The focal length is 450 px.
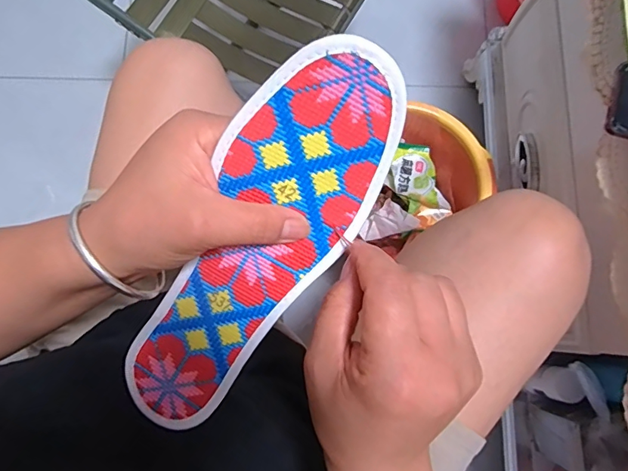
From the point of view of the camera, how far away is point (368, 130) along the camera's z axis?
22.1 cm

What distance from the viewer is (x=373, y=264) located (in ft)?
0.70

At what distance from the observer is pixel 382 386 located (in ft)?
0.62

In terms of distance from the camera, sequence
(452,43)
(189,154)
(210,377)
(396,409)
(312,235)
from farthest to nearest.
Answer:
(452,43), (210,377), (312,235), (189,154), (396,409)

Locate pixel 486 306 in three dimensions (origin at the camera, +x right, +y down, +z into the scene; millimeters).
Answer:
(147, 60, 386)

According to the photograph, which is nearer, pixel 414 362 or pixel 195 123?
pixel 414 362

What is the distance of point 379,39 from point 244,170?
890 millimetres

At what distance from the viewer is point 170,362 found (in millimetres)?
281

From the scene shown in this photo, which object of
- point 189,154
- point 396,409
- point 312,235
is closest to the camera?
point 396,409

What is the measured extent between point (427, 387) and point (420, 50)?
970 millimetres

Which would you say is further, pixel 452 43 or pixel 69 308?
pixel 452 43

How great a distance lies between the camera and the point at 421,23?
3.412 ft

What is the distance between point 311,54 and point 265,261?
4.45 inches

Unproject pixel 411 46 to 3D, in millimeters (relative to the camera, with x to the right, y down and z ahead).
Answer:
(217, -422, 1014)

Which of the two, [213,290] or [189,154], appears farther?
[213,290]

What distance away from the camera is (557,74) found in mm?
664

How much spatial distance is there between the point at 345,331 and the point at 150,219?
4.24 inches

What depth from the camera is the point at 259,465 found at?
1.027 feet

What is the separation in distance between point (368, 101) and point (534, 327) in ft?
0.91

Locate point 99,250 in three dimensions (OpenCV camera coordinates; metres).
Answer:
(-0.108, 0.008, 0.229)

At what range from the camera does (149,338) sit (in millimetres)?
279

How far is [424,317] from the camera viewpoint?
0.20 metres

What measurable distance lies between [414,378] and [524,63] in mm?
710
